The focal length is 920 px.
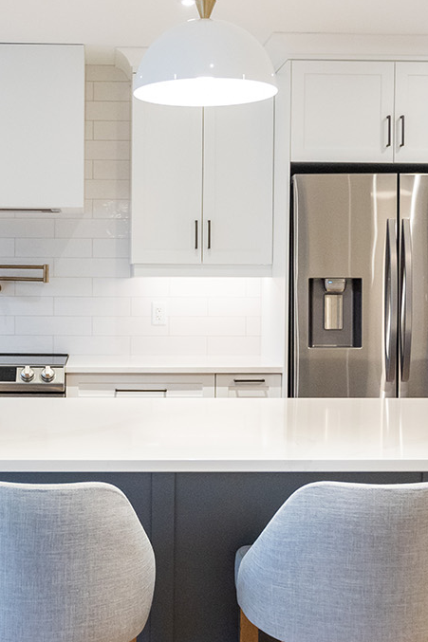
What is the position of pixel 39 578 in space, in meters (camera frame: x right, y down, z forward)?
(-0.33, 0.49, 1.73)

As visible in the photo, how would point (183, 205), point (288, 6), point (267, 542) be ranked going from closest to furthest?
point (267, 542)
point (288, 6)
point (183, 205)

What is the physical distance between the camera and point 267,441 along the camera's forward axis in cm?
226

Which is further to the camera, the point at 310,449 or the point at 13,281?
the point at 13,281

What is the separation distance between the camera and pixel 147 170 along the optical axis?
4.37 meters

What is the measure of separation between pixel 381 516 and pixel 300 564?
190 mm

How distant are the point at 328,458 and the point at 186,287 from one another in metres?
2.76

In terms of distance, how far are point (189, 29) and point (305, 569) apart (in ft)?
4.35

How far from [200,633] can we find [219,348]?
261 centimetres

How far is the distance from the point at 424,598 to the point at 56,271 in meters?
3.19

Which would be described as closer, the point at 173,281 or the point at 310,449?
the point at 310,449

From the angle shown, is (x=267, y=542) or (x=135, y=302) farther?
(x=135, y=302)

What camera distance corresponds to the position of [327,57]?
13.7 ft

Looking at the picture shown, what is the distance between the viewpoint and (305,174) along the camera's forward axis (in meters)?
4.18

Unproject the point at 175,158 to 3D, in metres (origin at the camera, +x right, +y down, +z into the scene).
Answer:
(-0.19, -0.78, 4.39)

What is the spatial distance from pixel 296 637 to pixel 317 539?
0.22 m

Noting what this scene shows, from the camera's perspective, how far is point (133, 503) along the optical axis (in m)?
2.27

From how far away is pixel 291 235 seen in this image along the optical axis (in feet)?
13.7

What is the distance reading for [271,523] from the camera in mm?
1906

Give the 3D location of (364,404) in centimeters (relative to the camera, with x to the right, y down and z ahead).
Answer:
(48, 27, 299)

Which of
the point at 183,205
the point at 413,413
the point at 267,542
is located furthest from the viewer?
the point at 183,205

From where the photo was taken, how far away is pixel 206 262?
4.43m

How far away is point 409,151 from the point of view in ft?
13.9
